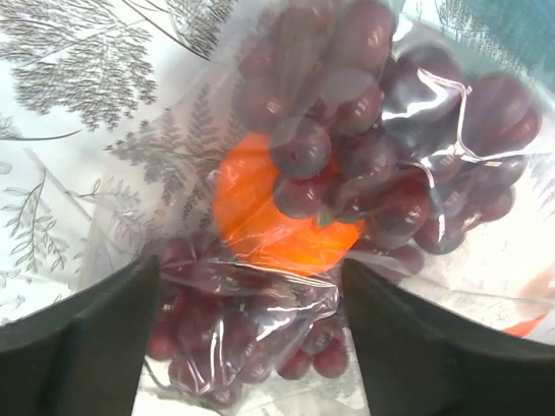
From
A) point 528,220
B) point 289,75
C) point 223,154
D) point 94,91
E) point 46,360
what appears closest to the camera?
point 46,360

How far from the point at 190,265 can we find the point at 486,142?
11.4 cm

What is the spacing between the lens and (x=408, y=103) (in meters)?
0.133

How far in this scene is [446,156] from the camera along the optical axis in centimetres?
13.9

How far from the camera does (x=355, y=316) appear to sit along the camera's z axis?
131 millimetres

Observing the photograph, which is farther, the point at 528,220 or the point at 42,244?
the point at 528,220

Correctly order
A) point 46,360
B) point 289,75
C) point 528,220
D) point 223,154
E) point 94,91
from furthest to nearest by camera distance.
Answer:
point 528,220 > point 223,154 > point 94,91 > point 289,75 > point 46,360

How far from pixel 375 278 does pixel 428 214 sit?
3.9 cm

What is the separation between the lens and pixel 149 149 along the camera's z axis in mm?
184

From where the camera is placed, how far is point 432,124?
5.32 inches

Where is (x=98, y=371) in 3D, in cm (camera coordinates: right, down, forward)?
(-4.3, 3.9, 9.1)

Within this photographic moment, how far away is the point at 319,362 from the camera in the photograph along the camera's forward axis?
198 mm

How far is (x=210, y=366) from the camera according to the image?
16.0 cm

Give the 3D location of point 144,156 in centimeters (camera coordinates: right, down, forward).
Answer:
(-6.3, -2.4, 18.4)

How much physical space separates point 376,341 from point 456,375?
1.69 inches

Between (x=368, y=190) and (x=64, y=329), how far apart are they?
10.4cm

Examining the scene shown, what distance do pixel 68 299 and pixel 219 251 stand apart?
65mm

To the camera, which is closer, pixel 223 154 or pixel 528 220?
pixel 223 154

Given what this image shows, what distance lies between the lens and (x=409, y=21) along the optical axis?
217mm

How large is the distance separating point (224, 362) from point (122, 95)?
0.401 feet

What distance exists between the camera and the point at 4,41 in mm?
145

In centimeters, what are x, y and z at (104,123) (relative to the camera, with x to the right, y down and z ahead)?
(-7.6, -3.7, 17.1)

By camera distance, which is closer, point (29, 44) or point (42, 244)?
point (29, 44)
